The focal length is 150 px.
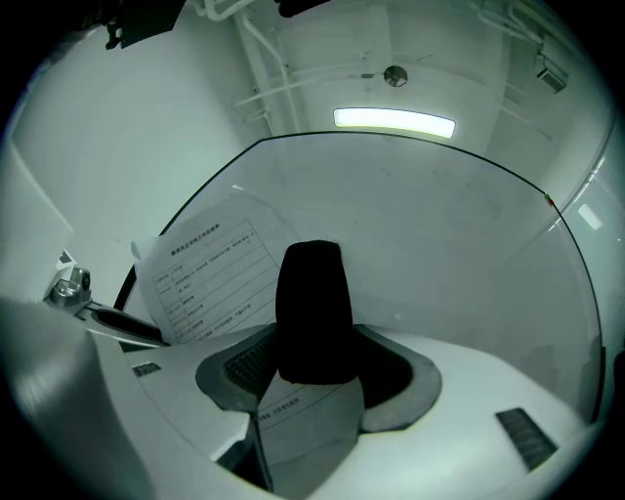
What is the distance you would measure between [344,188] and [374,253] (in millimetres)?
124

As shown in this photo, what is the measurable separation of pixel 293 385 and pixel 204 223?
281mm

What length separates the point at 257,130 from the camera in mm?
1681

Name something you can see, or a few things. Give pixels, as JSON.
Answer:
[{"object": "black block", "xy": [313, 299]}]

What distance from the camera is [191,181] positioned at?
3.741ft

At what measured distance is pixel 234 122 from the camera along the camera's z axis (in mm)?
1400

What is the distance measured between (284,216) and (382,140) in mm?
368

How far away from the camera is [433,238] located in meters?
0.152

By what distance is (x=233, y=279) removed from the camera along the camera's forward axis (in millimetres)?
159

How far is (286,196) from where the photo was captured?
0.233 m

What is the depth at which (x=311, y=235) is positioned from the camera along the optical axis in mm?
179

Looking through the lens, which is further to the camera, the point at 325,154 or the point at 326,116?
the point at 326,116

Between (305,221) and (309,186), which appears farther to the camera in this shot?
(309,186)

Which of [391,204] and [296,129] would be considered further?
[296,129]

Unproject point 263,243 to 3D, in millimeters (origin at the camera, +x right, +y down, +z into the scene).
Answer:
(-65, -9, 183)

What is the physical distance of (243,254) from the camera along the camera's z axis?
17.8cm

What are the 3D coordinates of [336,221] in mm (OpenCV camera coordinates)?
(29, -38, 187)
